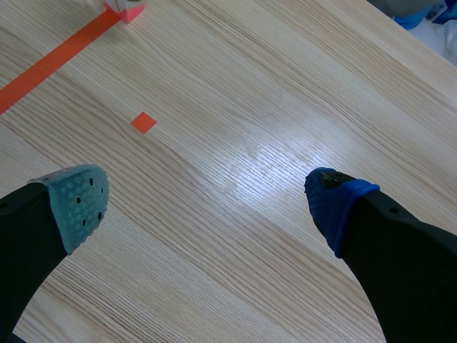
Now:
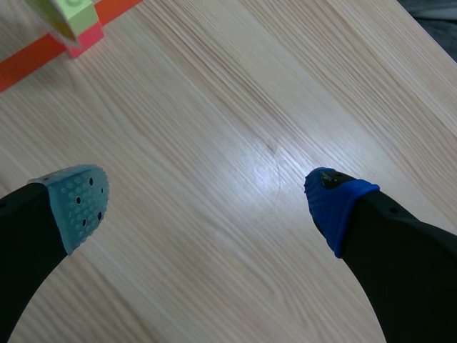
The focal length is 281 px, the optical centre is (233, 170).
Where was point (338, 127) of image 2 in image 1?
[312, 54]
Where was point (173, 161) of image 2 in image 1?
[208, 82]
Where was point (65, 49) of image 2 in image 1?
[120, 18]
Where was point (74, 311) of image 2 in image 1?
[164, 179]
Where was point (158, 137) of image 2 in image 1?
[195, 68]
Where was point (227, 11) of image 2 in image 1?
out of view
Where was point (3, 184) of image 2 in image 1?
[99, 104]
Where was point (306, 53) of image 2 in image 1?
[281, 10]
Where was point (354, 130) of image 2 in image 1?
[323, 56]
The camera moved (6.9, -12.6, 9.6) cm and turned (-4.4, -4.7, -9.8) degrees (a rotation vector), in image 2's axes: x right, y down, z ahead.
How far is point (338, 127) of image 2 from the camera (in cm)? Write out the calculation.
Match in image 1: (312, 54)
Lens distortion: small
Corrected for the turn = (312, 54) rotated by (4.4, 4.7, 9.8) degrees = (363, 42)
Shift in y = 42 − 127 = -85 px
Pixels from centre = 42 − 170 = -128 px
Depth = (focal length × move down − pixels from centre × move ahead) / shift = (281 × (-12.6) − (-128) × 9.6) / (-85) = (-3540.6 − (-1228.8)) / (-85) = -2311.8 / (-85) = 27.2 cm
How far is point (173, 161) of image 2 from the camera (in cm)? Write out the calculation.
Match in image 1: (208, 82)
Lens distortion: small
Corrected for the turn = (208, 82) rotated by (4.4, 4.7, 9.8) degrees = (248, 57)
Shift in y = 57 − 161 = -104 px
Pixels from centre = 57 − 170 = -113 px
Depth = (focal length × move down − pixels from centre × move ahead) / shift = (281 × (-12.6) − (-113) × 9.6) / (-104) = (-3540.6 − (-1084.8)) / (-104) = -2455.8 / (-104) = 23.6 cm
